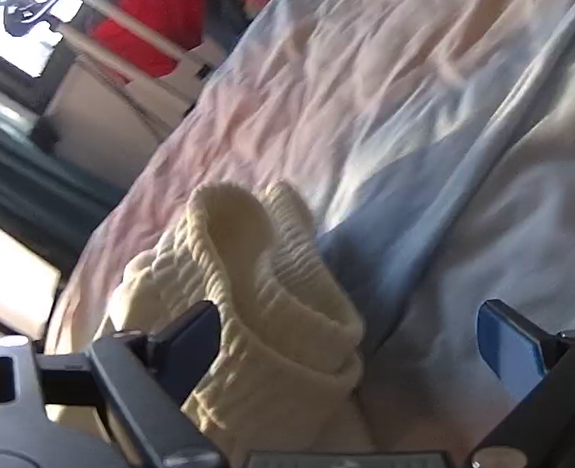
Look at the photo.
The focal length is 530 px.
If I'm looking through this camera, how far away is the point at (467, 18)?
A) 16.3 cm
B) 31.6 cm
B) 31.6 cm
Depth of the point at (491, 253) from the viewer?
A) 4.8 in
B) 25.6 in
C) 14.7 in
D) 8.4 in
D) 8.4 in
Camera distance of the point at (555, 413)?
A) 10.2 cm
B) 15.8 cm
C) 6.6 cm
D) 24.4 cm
C) 6.6 cm
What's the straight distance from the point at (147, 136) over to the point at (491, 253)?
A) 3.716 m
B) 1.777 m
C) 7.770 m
B) 1.777 m
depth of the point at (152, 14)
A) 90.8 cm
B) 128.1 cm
B) 128.1 cm
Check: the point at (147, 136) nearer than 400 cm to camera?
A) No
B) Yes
B) Yes
